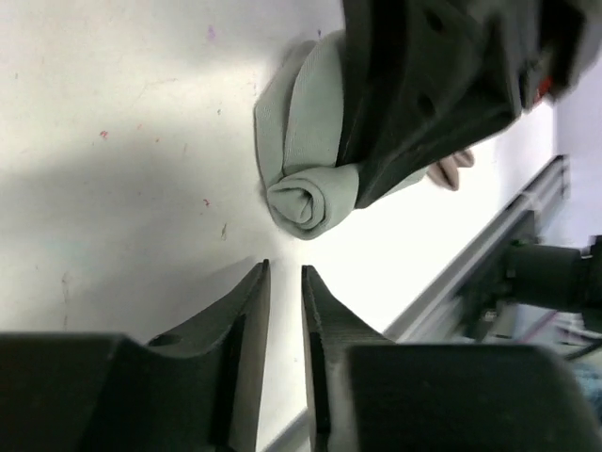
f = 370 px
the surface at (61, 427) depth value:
0.03m
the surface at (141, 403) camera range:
0.04m
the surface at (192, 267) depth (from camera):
0.14m
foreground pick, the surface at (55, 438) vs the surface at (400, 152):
the surface at (55, 438)
